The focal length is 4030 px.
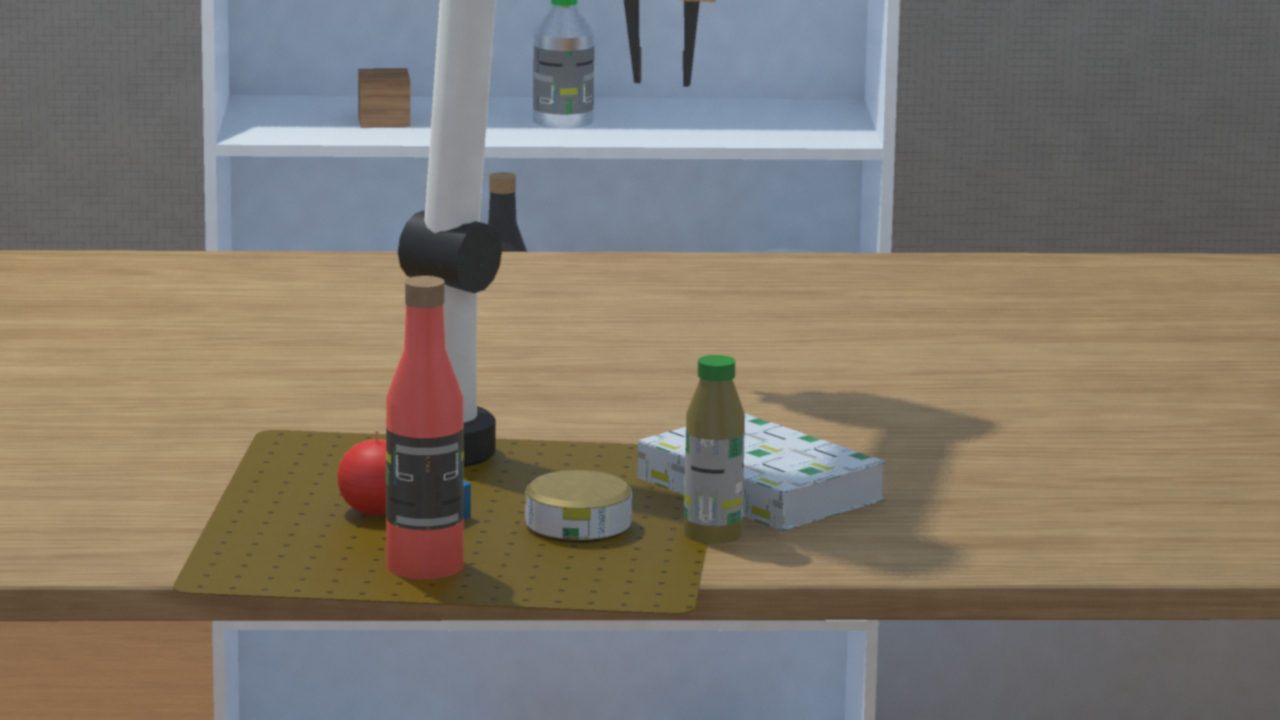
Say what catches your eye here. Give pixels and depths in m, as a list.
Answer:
- can (578, 506): 3.193 m

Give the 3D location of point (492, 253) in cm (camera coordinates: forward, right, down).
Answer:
(335.3, -12.3, -8.9)

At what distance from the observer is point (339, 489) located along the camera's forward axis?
3255 millimetres

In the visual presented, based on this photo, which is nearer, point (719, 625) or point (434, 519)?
point (434, 519)

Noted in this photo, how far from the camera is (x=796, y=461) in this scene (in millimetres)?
3303

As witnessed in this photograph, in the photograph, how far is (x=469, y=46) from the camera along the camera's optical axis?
3.30 meters

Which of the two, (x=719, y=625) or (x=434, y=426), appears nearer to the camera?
(x=434, y=426)

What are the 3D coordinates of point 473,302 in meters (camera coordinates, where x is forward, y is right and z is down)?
(3.361, -0.139, -0.048)

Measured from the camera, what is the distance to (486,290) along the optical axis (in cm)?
389.2

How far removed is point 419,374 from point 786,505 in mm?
343

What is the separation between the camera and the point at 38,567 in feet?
10.29

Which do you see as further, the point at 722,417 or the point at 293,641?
the point at 293,641

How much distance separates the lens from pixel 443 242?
3327mm

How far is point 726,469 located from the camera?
3.19 m

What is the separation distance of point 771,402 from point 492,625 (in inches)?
42.60

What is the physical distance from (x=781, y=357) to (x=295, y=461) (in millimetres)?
528

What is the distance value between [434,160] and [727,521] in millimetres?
398

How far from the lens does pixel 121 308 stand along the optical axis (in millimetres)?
3815
